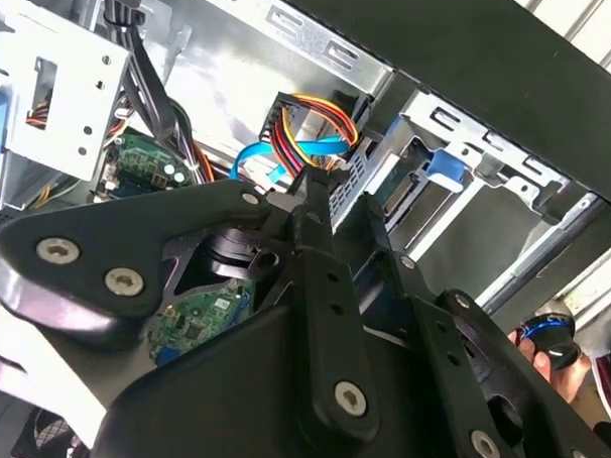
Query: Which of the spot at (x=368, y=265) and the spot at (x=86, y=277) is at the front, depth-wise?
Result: the spot at (x=86, y=277)
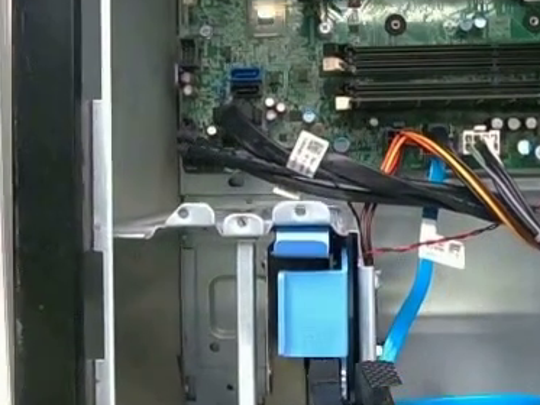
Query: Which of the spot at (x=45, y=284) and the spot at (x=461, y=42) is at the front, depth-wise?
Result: the spot at (x=45, y=284)
